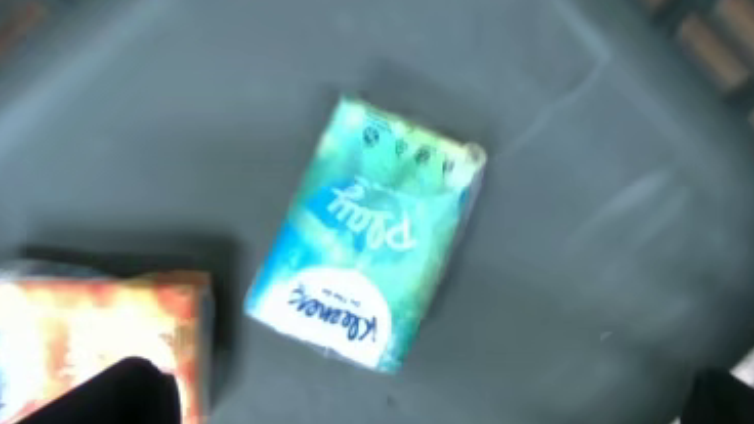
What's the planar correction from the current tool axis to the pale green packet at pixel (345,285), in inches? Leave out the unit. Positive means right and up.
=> -0.9, -2.0
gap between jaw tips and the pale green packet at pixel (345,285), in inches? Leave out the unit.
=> 4.4
